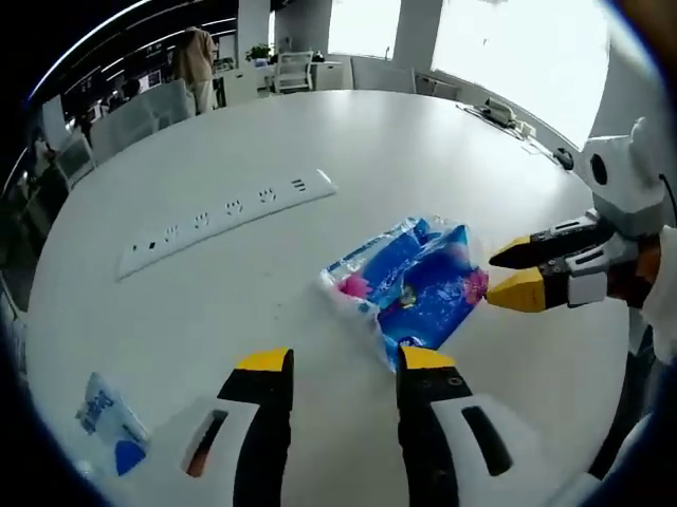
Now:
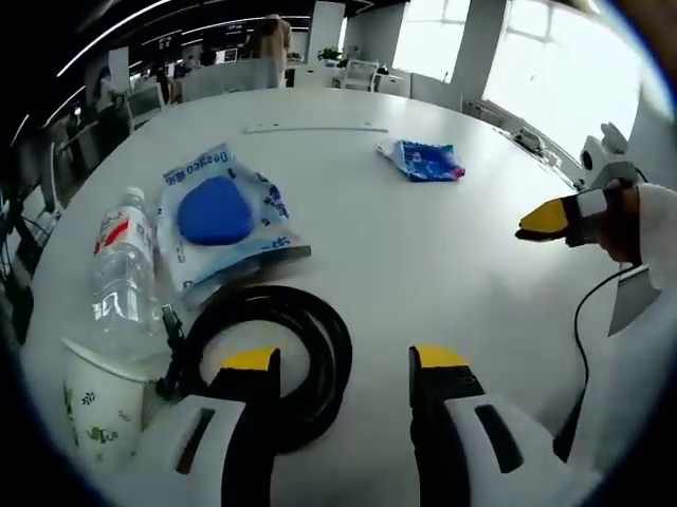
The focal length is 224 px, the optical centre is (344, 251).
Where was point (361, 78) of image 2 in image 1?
[295, 71]
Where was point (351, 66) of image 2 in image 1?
[283, 60]
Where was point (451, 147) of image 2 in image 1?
[459, 231]
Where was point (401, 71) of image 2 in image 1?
[338, 55]
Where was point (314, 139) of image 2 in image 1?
[202, 288]
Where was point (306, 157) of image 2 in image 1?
[197, 370]
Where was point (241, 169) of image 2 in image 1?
[132, 432]
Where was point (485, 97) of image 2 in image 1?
[433, 67]
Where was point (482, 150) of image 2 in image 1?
[472, 164]
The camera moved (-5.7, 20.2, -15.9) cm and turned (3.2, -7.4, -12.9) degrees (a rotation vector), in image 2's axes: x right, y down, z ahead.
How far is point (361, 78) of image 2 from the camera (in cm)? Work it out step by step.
Same point in image 1: (295, 71)
Lens distortion: too large to triangulate
Depth by eye ≈ 244.7 cm
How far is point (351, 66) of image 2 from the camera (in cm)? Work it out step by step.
Same point in image 1: (283, 60)
Lens distortion: too large to triangulate
Depth by eye ≈ 226.6 cm
